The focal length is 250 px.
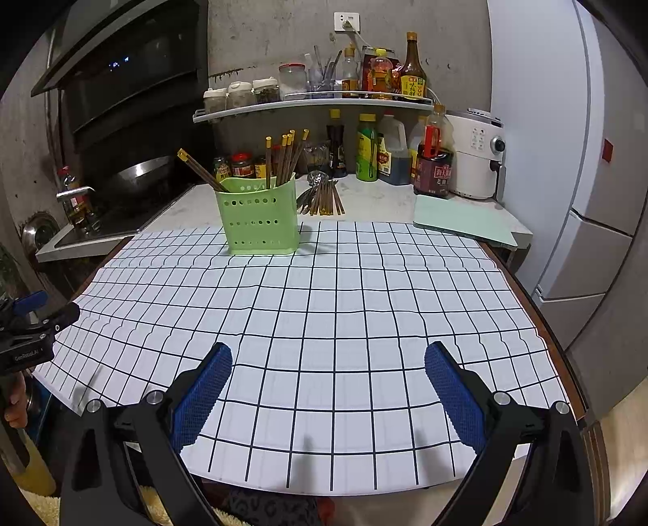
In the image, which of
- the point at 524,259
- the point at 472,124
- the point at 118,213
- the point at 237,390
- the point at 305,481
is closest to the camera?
the point at 305,481

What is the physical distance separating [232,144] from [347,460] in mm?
994

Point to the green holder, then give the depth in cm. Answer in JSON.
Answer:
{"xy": [261, 218], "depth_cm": 41.4}

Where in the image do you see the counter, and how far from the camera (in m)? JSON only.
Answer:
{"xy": [376, 203], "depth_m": 0.652}

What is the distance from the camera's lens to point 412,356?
27.6 centimetres

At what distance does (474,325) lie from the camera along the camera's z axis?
0.305 metres

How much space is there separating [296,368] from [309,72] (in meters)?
0.810

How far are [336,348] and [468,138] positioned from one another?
0.709 meters

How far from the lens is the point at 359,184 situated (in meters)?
0.779

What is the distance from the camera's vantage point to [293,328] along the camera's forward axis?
317mm

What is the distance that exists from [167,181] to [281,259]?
26.61 inches

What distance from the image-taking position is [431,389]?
238 mm

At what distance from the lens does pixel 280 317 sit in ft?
1.087

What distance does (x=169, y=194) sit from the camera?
77.5 centimetres

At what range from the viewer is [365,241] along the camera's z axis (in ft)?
1.599

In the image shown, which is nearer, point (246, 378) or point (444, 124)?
point (246, 378)

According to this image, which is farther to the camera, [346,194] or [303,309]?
[346,194]

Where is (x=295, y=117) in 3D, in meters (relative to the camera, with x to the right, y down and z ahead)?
(-0.110, -0.559, 0.748)

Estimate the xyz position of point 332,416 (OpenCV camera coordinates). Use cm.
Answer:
(0.6, 14.2, 22.3)
